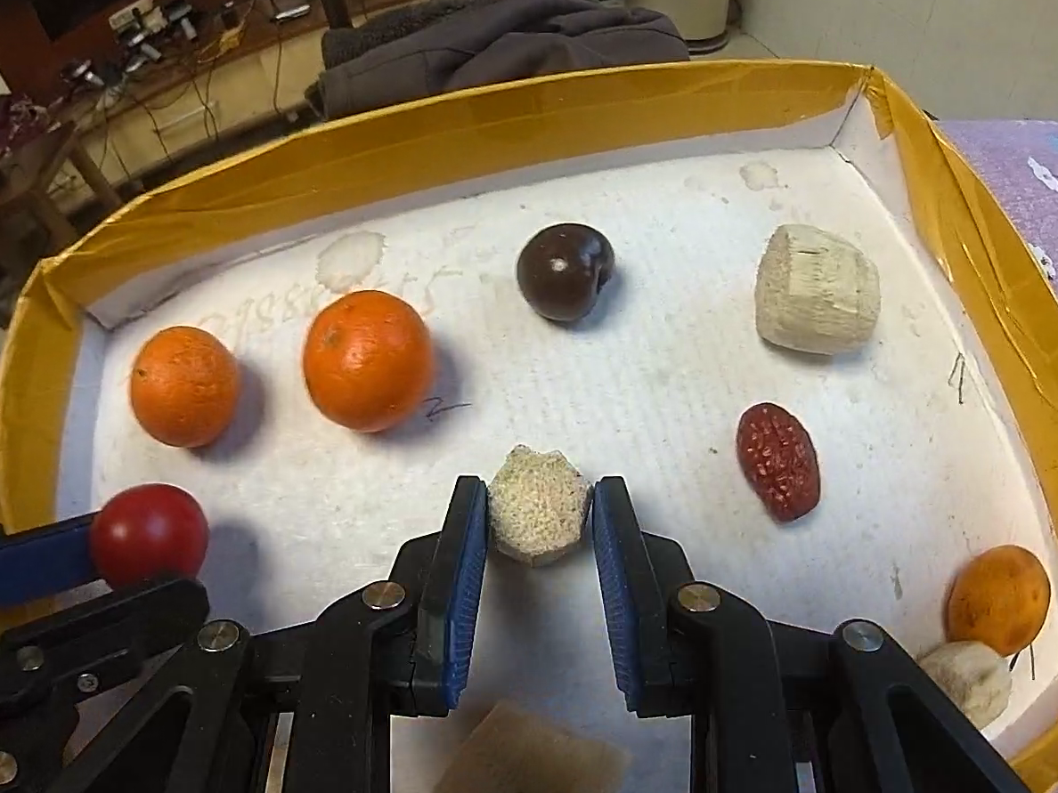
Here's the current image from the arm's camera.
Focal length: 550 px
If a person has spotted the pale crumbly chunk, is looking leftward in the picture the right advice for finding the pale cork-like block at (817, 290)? no
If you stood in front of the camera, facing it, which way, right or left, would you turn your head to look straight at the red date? left
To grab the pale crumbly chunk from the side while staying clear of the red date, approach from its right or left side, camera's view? left
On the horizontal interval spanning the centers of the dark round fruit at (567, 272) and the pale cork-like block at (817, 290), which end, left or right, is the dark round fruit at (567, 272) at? left
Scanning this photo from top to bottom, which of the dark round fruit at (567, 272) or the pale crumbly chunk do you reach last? the pale crumbly chunk
